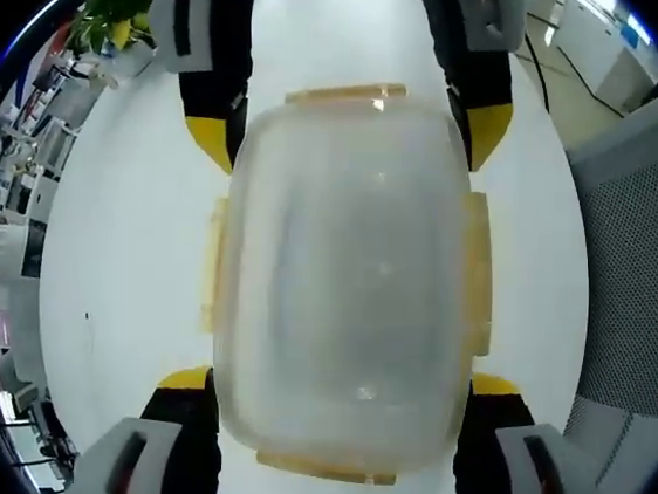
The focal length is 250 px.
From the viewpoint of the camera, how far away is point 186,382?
0.08 meters

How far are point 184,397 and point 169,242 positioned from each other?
7.15 inches

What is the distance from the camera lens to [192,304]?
0.605ft

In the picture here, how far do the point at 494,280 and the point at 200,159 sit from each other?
276 millimetres

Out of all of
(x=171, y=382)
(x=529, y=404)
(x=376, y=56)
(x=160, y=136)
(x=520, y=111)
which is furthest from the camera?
(x=160, y=136)

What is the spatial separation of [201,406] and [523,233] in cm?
21.2

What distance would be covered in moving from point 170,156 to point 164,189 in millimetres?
44

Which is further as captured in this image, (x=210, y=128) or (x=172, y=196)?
(x=172, y=196)

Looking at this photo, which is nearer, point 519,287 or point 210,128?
point 210,128

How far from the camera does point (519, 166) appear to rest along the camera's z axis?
0.15 metres

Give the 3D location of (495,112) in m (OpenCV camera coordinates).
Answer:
(0.060, -0.051, 0.066)

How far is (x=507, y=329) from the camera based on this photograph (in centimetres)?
13.0

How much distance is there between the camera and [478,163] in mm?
91

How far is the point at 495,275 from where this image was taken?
140mm

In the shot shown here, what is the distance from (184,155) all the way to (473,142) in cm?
26.7

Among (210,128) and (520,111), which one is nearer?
(210,128)

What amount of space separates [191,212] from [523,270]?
27.8 centimetres

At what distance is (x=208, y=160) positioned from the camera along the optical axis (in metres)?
0.21

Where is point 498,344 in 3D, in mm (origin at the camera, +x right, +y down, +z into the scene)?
(114, 65, 129)

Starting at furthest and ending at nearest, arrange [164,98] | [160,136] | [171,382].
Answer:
[164,98]
[160,136]
[171,382]

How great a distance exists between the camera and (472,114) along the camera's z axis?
70mm

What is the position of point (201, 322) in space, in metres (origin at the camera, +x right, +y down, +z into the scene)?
(-0.106, 0.061, 0.179)

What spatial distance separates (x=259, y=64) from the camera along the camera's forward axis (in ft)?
0.77
